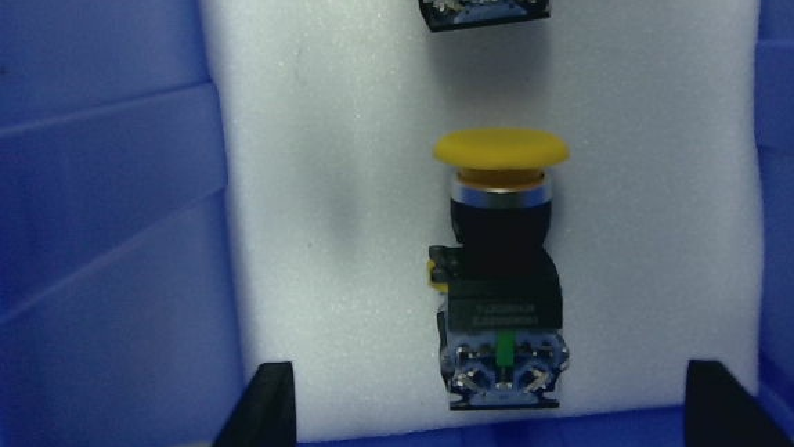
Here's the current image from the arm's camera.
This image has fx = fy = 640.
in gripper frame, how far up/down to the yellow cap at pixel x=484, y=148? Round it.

Up: 5 cm.

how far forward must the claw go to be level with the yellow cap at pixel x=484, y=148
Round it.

Approximately 3 cm.

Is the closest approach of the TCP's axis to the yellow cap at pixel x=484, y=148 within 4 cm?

No

